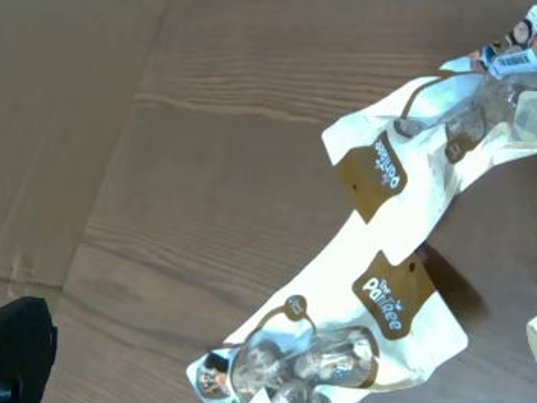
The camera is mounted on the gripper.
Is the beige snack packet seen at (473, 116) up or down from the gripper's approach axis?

down

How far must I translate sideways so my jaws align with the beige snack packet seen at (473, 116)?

15 centimetres to the right

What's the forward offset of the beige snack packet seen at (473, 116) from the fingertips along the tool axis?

approx. 30 centimetres

